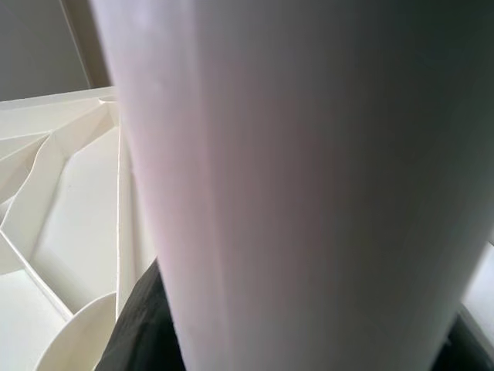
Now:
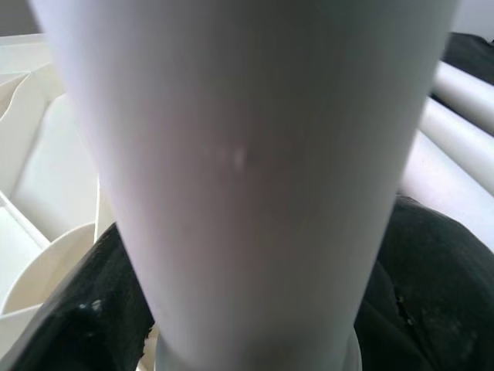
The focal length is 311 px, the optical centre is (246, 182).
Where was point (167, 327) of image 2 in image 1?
out of view
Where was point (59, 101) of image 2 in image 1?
[76, 157]
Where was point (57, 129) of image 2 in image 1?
[76, 186]
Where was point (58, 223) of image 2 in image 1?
[80, 293]
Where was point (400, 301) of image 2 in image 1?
out of view
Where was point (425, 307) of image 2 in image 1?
out of view
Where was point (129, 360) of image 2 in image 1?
out of view
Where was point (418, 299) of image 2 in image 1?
out of view
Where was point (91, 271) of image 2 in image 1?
on the gripper
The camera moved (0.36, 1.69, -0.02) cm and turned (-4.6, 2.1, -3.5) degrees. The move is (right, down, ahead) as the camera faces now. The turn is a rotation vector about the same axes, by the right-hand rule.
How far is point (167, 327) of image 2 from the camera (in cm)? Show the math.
Match in image 1: out of view, so can't triangulate
Estimated depth ≈ 6.2 cm
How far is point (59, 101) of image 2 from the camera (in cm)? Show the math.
Match in image 1: (76, 157)
Lens distortion: small
Without the rotation = (76, 157) rotated by (4.6, -2.1, 3.5) degrees = (62, 120)
Parallax in y = 120 - 101 = 19 px
Pixels from centre = 120 - 182 = -62 px
Depth = (focal length * move down - pixels from centre * move ahead) / parallax = (311 * 1.69 - (-62) * (-0.02)) / 19 = (525.59 - 1.24) / 19 = 524.35 / 19 = 27.6 cm
